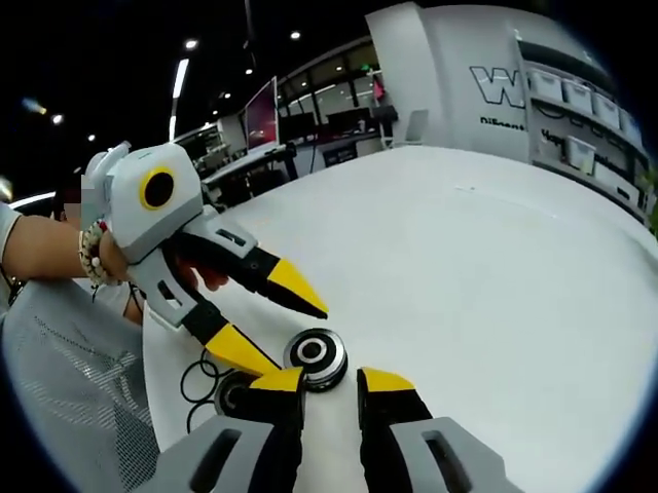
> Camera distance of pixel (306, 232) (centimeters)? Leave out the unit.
31.8
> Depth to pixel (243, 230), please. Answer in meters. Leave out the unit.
0.159
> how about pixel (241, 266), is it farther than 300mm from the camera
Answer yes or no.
No.
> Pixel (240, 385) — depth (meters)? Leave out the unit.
0.117
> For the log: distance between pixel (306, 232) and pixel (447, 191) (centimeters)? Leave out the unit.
28.2
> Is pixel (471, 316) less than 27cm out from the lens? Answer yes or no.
Yes.
